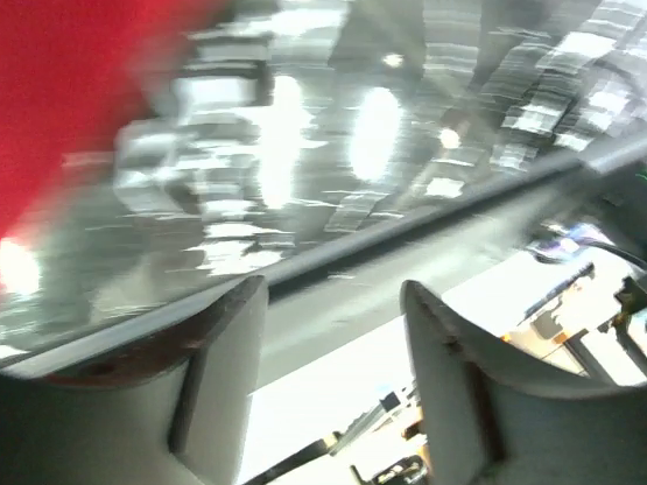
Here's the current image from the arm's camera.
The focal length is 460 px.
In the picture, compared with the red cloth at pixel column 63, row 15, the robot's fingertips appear lower.
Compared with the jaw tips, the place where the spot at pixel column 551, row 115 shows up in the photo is higher.
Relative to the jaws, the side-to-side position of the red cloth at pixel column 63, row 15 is 5 cm left.
